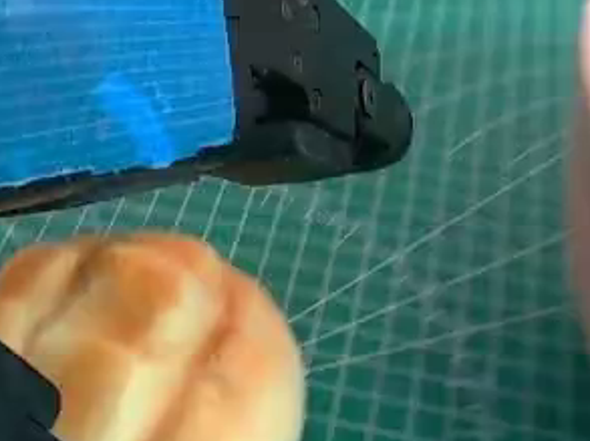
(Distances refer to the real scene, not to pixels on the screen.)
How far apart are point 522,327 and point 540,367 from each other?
0.52 inches

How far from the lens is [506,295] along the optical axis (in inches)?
8.90

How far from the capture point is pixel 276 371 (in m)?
0.167

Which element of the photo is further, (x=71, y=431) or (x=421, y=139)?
(x=421, y=139)

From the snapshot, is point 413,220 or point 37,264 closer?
point 37,264

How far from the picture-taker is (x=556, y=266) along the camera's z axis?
235mm

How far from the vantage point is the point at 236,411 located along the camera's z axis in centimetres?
15.6

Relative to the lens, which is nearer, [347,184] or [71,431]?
[71,431]

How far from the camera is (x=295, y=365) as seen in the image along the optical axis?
0.572ft

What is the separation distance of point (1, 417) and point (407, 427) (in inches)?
5.14

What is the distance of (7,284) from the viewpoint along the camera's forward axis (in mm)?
162

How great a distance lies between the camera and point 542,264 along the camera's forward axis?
234 mm

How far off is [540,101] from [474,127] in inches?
1.15

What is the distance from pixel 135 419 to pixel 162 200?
10.8cm

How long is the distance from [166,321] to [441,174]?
129 millimetres

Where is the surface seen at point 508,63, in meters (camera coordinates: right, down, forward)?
(0.077, -0.056, 0.298)

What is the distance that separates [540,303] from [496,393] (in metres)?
0.034

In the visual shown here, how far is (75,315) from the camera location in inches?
6.13

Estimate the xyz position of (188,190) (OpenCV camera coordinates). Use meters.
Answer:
(-0.034, -0.009, 0.248)

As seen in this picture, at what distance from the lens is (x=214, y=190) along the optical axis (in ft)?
0.815

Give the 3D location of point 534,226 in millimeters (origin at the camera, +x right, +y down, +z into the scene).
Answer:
(72, 2, 245)
